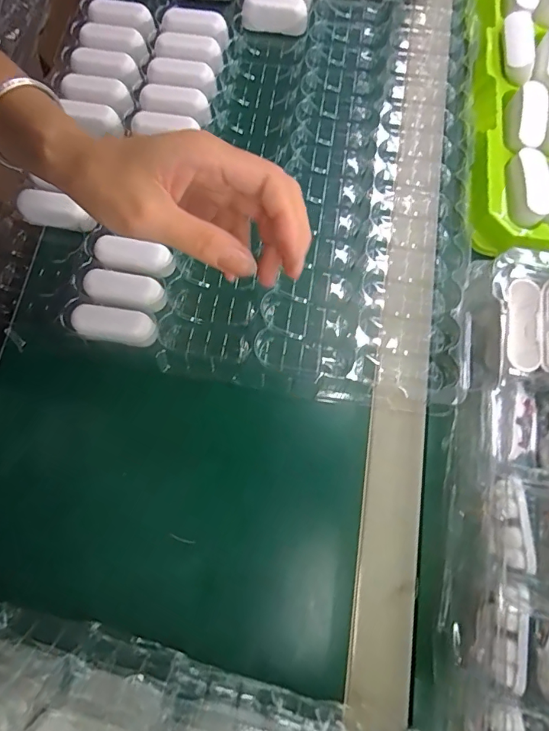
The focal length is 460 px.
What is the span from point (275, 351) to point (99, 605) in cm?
21.7

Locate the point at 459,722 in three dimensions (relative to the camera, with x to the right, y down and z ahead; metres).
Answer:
(0.113, 0.218, 0.317)

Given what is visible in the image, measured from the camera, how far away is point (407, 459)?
1.184 ft

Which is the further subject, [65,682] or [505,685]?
[505,685]

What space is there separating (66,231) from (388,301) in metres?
0.285

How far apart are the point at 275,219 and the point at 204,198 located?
0.055m

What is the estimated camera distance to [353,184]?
41.0 centimetres

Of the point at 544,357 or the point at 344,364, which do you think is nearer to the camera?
the point at 544,357

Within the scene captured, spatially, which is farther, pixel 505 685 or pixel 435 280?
pixel 435 280

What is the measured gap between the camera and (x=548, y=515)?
1.121 ft

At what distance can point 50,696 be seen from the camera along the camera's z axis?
0.870ft

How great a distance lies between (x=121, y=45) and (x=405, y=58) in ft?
0.899

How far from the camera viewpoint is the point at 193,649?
1.063 feet

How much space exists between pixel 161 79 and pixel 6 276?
8.89 inches

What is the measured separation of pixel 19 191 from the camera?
14.50 inches

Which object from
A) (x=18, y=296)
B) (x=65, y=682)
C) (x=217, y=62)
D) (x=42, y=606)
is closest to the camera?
(x=65, y=682)

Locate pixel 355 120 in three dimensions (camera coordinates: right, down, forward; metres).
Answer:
(0.075, -0.234, 0.419)

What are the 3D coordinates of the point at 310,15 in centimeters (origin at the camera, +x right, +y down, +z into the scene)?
(3.5, -34.3, 42.0)

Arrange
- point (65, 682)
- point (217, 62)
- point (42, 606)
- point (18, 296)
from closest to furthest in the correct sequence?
point (65, 682) → point (42, 606) → point (18, 296) → point (217, 62)

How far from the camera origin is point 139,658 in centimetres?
31.1

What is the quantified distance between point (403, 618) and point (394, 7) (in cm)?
54.7

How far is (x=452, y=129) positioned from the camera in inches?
16.44

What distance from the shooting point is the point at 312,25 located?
42.3 centimetres
